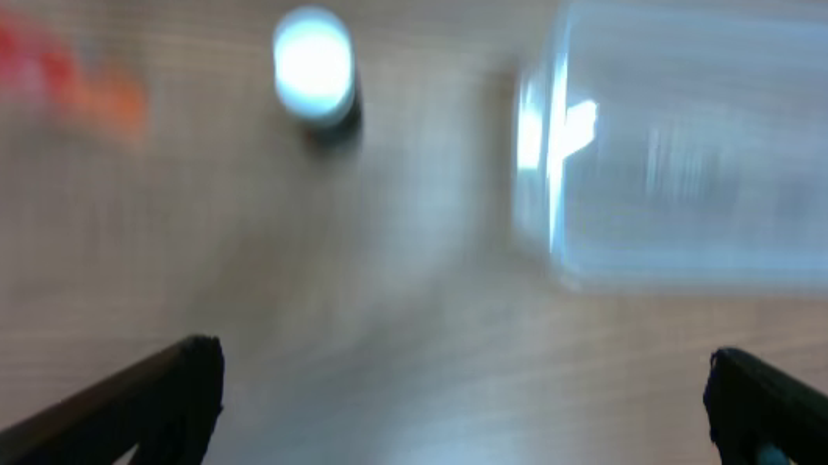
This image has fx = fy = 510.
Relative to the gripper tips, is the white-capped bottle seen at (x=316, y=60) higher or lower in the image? higher
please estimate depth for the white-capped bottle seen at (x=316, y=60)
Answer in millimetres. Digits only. 185
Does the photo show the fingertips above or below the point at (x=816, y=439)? above
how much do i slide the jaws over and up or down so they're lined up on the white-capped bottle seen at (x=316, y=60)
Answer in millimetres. 54 to the left, 32 up
